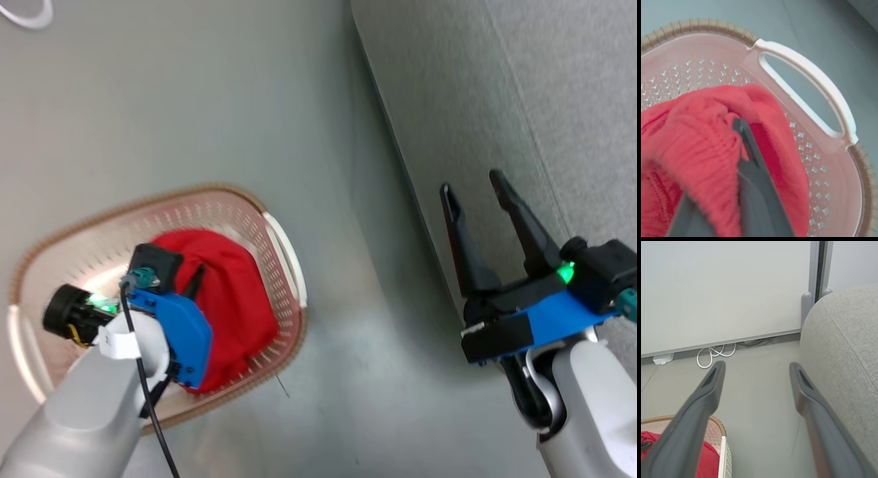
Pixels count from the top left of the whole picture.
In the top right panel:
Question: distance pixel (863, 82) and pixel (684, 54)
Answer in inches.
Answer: 11.3

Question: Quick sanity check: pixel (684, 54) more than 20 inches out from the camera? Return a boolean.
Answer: False

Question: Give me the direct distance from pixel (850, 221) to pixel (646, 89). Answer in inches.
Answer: 8.4

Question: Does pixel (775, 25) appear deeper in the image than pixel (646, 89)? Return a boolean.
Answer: True

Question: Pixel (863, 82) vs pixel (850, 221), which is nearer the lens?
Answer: pixel (850, 221)

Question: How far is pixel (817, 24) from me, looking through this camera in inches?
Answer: 16.7

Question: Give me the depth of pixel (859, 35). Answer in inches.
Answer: 17.0

